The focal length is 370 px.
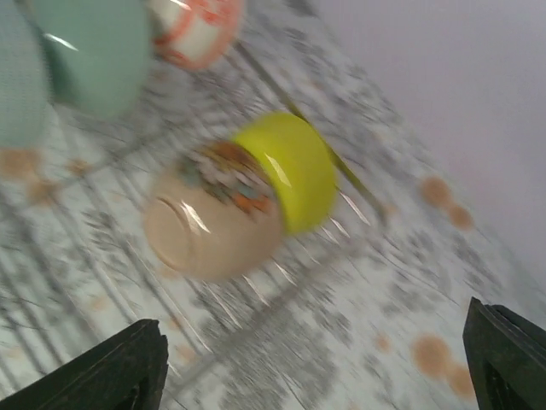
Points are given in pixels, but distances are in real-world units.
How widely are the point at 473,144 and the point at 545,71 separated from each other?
0.11m

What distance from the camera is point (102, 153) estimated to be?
38.4 centimetres

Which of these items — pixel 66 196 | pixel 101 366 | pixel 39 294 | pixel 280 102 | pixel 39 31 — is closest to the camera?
pixel 101 366

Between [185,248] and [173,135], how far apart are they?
7.11 inches

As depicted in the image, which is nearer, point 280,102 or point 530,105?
point 530,105

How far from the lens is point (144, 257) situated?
1.156 feet

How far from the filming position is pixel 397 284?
1.215 ft

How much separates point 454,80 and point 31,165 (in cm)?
42.4

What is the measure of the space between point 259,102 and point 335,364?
292 millimetres

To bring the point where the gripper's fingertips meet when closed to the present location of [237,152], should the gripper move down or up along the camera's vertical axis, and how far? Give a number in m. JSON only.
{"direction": "up", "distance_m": 0.073}

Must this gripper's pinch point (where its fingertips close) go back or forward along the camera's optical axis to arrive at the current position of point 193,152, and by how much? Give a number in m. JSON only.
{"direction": "forward", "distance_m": 0.181}

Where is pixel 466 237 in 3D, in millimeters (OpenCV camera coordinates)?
(221, 37, 399)

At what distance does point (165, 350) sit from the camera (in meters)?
0.10

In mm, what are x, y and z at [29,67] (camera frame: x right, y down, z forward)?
(-150, -85, 240)

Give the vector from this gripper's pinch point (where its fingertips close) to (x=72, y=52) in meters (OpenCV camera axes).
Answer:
(-0.143, -0.136, 0.162)

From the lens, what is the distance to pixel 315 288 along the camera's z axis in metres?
0.36

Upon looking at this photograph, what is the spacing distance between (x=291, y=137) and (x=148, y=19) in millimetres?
134

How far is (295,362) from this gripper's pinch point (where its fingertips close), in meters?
0.26

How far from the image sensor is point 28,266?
1.111 ft

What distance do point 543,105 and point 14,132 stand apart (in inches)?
15.91

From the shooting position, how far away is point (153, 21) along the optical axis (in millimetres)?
287

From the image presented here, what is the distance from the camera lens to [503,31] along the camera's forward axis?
0.29 meters

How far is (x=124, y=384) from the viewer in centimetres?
8.0

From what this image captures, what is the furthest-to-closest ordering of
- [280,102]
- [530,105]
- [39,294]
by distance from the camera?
[280,102], [39,294], [530,105]

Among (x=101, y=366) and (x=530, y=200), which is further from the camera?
(x=530, y=200)

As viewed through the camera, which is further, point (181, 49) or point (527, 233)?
point (527, 233)

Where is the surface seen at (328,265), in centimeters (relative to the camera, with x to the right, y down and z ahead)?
(5.7, 6.1, 36.9)
